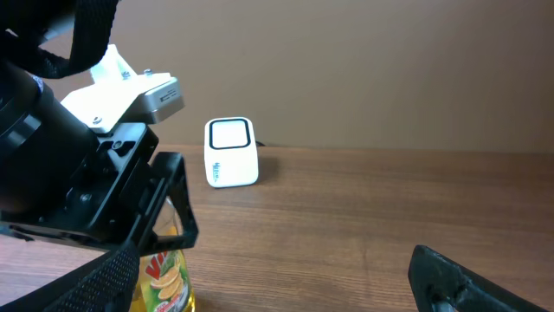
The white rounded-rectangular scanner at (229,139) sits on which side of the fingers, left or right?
left

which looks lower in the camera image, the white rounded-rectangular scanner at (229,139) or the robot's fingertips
the robot's fingertips

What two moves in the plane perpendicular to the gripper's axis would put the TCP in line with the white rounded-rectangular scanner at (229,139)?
8.2 centimetres to the left / 11.3 centimetres down

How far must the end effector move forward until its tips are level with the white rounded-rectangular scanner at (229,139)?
about 39.7 centimetres

